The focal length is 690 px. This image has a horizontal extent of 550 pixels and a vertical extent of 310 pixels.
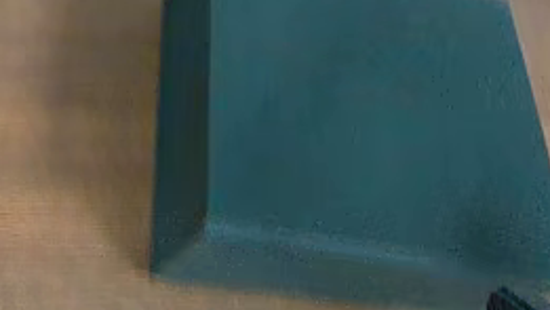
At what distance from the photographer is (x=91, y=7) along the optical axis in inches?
15.99

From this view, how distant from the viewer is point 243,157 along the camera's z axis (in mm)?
312

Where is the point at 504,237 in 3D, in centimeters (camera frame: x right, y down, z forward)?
(11.1, 3.9, 36.6)

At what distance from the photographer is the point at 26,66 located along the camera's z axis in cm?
37.1

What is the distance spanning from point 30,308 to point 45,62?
13.9cm

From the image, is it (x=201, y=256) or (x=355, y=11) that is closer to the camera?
(x=201, y=256)

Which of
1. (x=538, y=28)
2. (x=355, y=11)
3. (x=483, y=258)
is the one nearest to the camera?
(x=483, y=258)

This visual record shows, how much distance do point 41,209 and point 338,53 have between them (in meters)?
0.175

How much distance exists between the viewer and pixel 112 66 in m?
0.397

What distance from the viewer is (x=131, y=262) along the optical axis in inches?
14.07

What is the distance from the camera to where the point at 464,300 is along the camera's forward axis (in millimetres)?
389

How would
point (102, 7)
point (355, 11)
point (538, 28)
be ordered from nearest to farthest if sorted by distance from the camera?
point (355, 11) → point (102, 7) → point (538, 28)

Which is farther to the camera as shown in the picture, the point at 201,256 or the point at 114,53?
the point at 114,53

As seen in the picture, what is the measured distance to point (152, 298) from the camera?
356 mm

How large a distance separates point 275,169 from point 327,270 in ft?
0.196

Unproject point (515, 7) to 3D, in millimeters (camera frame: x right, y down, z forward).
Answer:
(197, -124, 598)

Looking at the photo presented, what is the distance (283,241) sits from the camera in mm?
307

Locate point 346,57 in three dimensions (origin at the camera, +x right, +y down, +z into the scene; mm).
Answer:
(36, -51, 367)

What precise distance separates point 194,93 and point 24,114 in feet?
0.327

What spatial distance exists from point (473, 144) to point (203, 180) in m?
0.156

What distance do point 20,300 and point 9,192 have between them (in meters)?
0.055

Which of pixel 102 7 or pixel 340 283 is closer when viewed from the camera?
pixel 340 283

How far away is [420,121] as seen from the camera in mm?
372
